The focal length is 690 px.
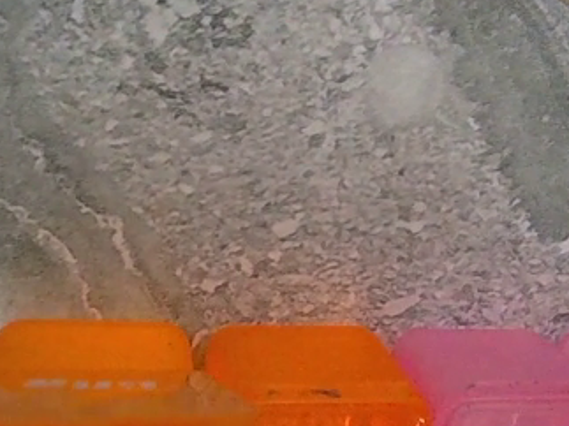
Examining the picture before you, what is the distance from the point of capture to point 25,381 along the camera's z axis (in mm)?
86

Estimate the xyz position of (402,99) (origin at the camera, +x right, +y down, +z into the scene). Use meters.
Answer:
(0.017, -0.017, 0.098)

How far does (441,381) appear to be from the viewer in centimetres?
9.4

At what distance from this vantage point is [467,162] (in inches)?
4.07

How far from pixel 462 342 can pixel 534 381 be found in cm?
1.4

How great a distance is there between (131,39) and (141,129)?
0.040 ft

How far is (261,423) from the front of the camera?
0.276 feet

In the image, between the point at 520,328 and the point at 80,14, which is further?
the point at 520,328

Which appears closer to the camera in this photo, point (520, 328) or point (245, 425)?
point (245, 425)

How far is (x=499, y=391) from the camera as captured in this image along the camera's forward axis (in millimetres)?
92

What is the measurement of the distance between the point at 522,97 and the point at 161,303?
6.2 cm

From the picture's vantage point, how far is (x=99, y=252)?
0.10m

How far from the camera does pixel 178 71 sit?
9.2 centimetres

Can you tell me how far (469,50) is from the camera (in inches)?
3.85

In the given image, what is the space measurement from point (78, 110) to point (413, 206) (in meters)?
0.05

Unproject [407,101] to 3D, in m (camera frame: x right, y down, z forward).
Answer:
(0.018, -0.016, 0.099)

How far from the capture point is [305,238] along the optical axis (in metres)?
0.10

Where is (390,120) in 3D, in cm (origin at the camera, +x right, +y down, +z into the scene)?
(1.5, -1.4, 9.9)

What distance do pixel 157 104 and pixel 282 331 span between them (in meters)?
0.04

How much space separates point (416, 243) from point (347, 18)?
3.6 centimetres

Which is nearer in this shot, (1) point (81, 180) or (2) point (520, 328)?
(1) point (81, 180)
